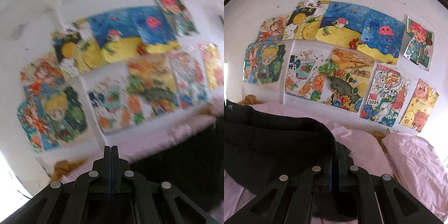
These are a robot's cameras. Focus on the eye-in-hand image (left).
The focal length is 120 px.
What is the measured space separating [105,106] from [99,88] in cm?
10.7

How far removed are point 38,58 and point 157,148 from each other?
878 millimetres

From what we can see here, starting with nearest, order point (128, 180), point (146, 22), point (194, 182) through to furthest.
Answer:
point (128, 180) < point (194, 182) < point (146, 22)

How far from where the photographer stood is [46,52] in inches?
23.70

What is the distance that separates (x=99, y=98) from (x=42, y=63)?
0.420 meters

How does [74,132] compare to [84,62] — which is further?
[74,132]

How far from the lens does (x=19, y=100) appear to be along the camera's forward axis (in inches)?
25.77

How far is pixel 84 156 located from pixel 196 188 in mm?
683

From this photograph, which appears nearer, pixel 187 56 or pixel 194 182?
pixel 194 182

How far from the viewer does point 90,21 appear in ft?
1.889

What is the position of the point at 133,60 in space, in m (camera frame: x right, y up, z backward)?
(0.124, 0.296, -0.641)

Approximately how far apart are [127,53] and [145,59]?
113 mm

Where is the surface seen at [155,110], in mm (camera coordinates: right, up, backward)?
(268, 12, -711)

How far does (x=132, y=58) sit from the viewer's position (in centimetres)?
63.5

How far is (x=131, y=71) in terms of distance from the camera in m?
0.656

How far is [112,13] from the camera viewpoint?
0.568 meters

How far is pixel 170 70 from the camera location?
0.659 meters

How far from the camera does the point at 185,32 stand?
59.6 cm

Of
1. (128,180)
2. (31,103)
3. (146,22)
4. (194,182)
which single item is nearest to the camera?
(128,180)

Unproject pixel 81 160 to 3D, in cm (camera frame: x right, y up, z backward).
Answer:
(-19.9, -31.7, -74.0)

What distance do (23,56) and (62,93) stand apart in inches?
16.21

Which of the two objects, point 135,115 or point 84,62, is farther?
point 135,115

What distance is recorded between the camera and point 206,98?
2.310ft
